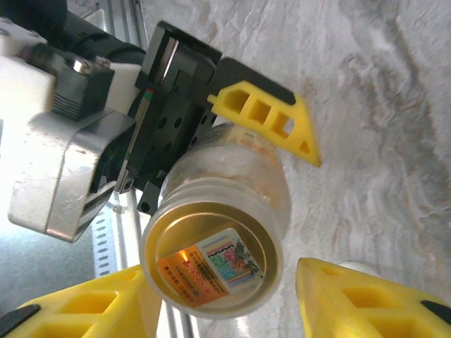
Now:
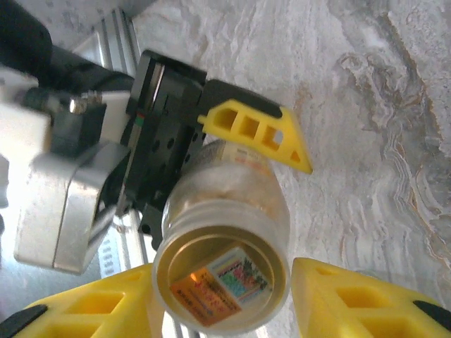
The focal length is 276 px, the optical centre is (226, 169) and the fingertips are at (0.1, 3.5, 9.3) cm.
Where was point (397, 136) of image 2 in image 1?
[396, 137]
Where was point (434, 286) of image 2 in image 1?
[418, 279]
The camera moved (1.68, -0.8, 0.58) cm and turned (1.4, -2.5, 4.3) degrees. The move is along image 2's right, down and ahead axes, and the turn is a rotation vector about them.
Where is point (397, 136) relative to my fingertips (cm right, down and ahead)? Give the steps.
Match in image 1: (396, 137)
Lens distortion: small
Corrected for the turn = (396, 137) rotated by (-1.4, 2.5, -4.3) degrees = (410, 130)
Disparity in x = 410 - 397 = 13 px
Pixels from centre = 410 - 226 = 184 px
Depth = (focal length · move right - pixels from centre · move ahead) / disparity = (276 · 1.68 - 184 · 0.58) / 13 = (463.68 - 106.72) / 13 = 356.96 / 13 = 27.5 cm
Right of the camera ≈ 17.3 cm
Down from the camera ≈ -3.3 cm
From the fingertips = (right, down, depth) - fingertips = (17.3, -3.3, 27.5) - (0.1, 3.5, 9.3) = (17.2, -6.8, 18.2) cm
Would the fingertips close on that exact spot? no
